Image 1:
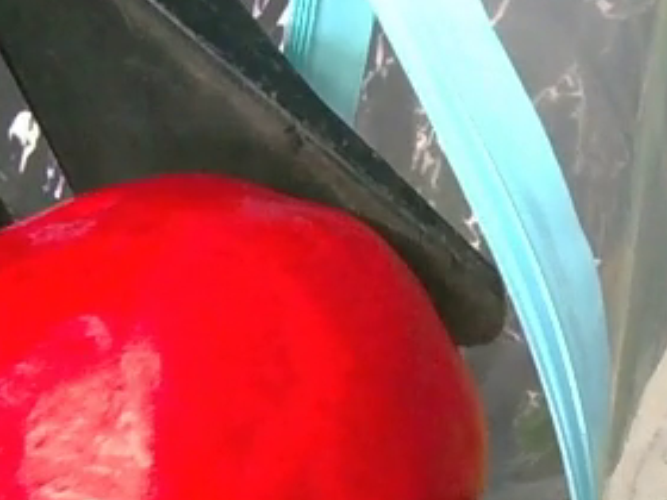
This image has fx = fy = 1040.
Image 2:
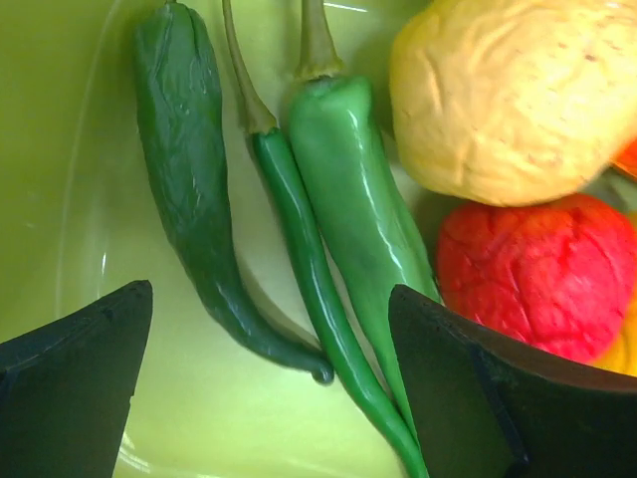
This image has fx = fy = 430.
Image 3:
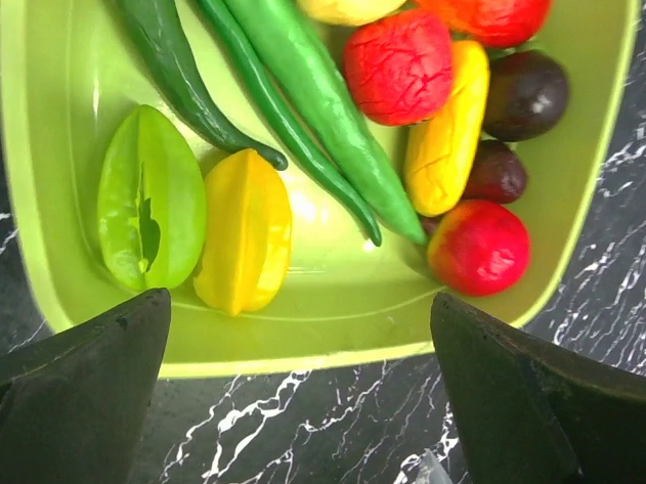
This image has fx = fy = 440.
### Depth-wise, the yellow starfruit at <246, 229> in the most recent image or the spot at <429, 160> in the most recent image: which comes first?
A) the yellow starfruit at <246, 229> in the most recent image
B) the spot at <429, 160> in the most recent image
A)

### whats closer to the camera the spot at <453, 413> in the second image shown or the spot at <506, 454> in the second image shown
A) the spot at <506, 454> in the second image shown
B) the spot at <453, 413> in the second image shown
A)

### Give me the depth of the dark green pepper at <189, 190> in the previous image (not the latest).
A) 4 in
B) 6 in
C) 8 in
B)

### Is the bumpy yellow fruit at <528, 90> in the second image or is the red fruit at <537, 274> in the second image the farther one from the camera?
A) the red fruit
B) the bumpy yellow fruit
A)

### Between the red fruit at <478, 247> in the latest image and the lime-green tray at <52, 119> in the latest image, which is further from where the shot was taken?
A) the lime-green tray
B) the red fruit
B)

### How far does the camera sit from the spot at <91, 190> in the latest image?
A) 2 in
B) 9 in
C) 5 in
B)

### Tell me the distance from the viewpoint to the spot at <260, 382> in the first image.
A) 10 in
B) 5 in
B)

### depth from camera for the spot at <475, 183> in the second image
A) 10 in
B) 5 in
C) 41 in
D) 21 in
B)

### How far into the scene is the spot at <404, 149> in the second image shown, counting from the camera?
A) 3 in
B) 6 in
B)

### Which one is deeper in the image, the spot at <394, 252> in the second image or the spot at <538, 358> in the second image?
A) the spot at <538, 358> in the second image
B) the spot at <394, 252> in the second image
B)

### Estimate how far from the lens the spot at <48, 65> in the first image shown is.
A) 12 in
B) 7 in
B)

